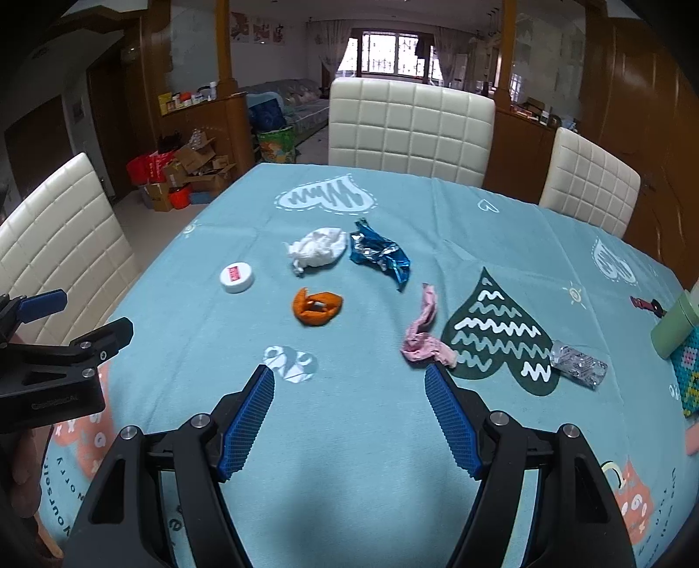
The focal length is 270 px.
To set a cup down as far from the round white lid as possible, which side of the image should it go on, right or left?
a. right
b. left
-> a. right
Sweeping across the image from its right edge, which of the blue foil wrapper near (380, 256) or the round white lid would the gripper draw level with first?
a. the round white lid
b. the blue foil wrapper
-> b. the blue foil wrapper
If the items were numbered upward starting from the bottom of the picture, which of the white crumpled tissue or the pink wrapper near (423, 337) gets the smaller number?
a. the white crumpled tissue
b. the pink wrapper
-> b. the pink wrapper
